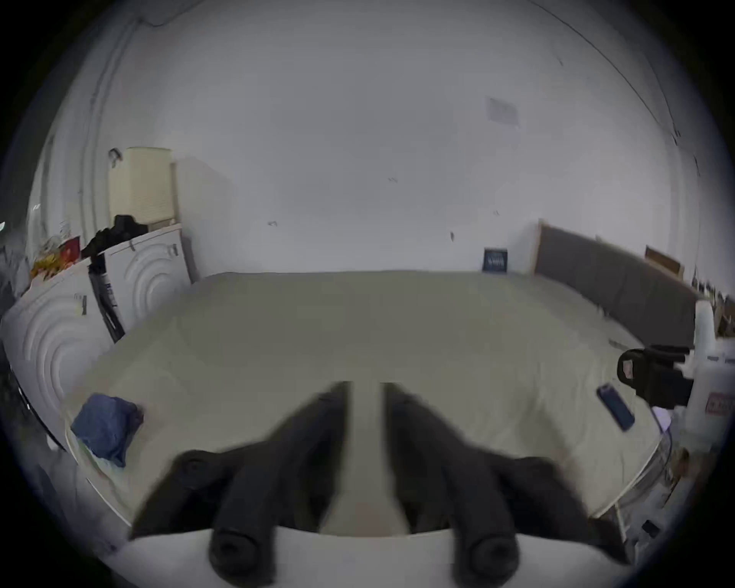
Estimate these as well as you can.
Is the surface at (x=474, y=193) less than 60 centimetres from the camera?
no
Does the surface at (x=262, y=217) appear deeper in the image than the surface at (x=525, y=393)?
yes
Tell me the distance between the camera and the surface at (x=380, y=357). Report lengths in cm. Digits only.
49.5
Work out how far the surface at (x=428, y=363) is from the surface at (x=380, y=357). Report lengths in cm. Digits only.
11.4
